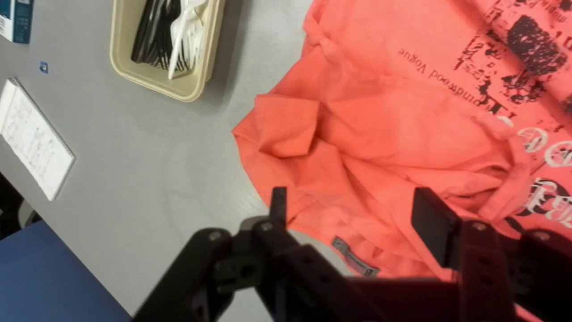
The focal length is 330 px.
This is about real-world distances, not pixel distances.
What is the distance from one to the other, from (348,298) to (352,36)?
0.30 metres

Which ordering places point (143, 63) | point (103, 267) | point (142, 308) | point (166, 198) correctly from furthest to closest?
point (103, 267) → point (166, 198) → point (143, 63) → point (142, 308)

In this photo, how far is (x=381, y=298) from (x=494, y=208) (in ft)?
0.85

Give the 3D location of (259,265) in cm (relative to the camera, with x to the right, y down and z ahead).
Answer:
(-1.0, 3.7, 11.7)

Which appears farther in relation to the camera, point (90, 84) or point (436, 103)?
point (90, 84)

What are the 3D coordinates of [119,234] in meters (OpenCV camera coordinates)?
(-0.303, 0.131, 0.590)

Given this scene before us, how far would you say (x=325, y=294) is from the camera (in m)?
0.08

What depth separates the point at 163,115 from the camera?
48.1 centimetres

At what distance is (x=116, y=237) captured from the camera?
596mm

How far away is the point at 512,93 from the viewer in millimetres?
284

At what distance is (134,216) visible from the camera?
1.839 ft

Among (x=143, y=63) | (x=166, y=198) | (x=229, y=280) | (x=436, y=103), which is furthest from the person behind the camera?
(x=166, y=198)

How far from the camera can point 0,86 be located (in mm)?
666

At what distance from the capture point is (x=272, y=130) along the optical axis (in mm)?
359

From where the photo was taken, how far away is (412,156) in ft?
1.06

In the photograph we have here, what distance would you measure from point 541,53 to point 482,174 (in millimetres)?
106

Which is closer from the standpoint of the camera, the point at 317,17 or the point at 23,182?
the point at 317,17

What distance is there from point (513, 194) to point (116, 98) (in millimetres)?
537

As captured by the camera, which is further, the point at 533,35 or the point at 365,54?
the point at 365,54

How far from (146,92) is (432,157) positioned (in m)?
0.40

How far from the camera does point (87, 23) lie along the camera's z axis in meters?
0.51

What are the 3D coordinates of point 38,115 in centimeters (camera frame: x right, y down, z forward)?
(-47.3, -8.8, 62.4)

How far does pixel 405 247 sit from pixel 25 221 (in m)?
0.97
